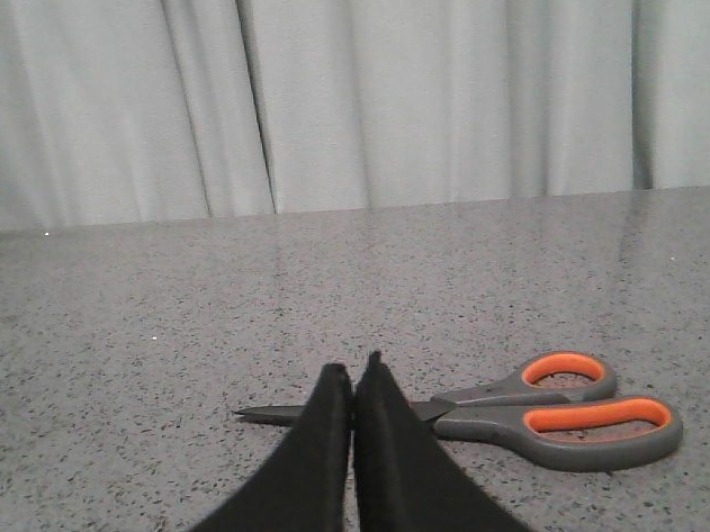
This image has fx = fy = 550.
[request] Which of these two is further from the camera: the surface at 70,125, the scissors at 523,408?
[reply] the surface at 70,125
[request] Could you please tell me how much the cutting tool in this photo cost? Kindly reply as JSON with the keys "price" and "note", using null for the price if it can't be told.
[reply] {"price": null, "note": "I'm sorry, but the price can't be told from the photo."}
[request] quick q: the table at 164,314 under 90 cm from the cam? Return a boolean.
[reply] true
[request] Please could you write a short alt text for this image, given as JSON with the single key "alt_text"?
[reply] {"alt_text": "Scissors with grey and orange handles lying on a speckled grey surface in front of a pale curtain, with dark gripper tips in the foreground."}
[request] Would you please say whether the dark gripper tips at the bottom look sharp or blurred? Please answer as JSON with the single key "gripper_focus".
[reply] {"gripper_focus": "blurred"}
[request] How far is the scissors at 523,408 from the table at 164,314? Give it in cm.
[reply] 25.4 cm
